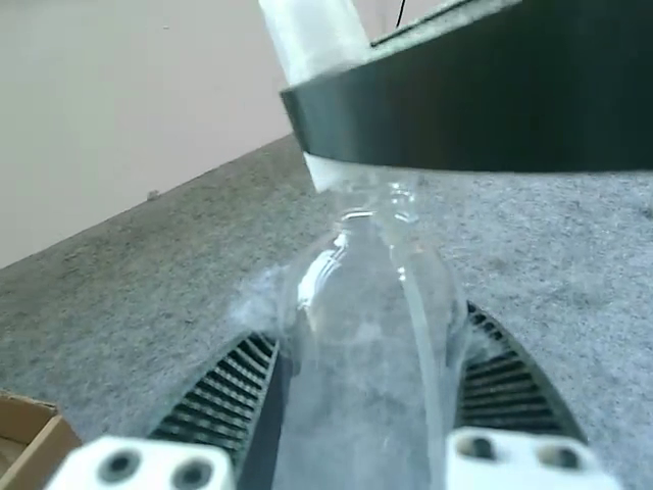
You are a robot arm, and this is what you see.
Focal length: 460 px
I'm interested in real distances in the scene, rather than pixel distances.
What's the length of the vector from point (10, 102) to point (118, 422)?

Approximately 29.5 cm.

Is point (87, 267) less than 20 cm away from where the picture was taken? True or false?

false

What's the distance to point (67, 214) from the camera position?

It's 44.2 cm away.

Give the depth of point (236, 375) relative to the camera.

It's 10.2 cm away.

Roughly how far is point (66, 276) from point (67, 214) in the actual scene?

approx 7.9 cm

